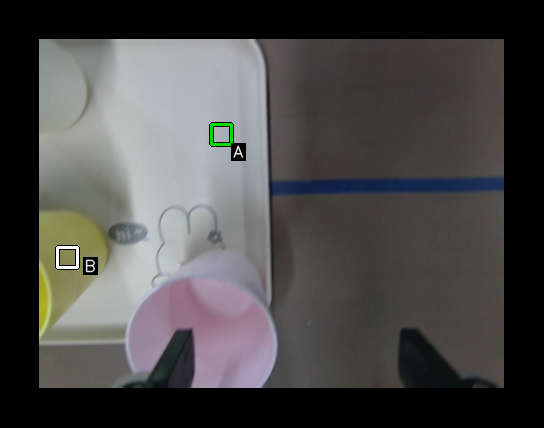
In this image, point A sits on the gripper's left.
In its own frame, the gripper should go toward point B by 0.13 m to the left and 0.03 m up.
